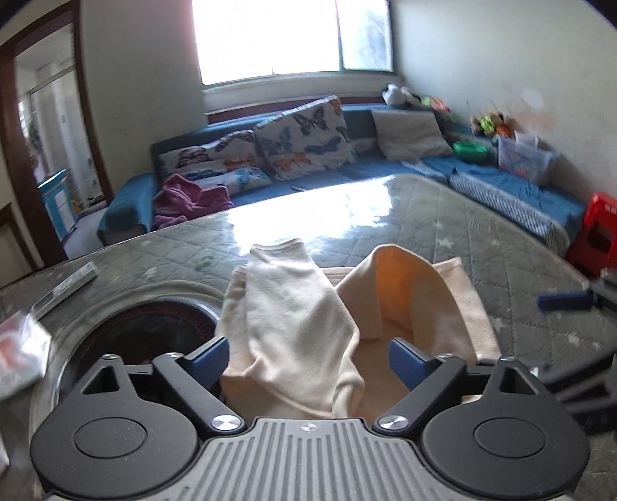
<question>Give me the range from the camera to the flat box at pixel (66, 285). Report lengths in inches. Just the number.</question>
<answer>13.9</answer>
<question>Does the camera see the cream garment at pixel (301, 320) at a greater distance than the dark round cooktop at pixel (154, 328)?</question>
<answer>nope</answer>
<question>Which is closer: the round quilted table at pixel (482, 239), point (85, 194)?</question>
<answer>round quilted table at pixel (482, 239)</answer>
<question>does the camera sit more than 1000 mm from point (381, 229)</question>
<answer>nope</answer>
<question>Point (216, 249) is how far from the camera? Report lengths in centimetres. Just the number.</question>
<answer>41.9</answer>
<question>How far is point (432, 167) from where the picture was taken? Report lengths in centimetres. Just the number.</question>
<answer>165.3</answer>
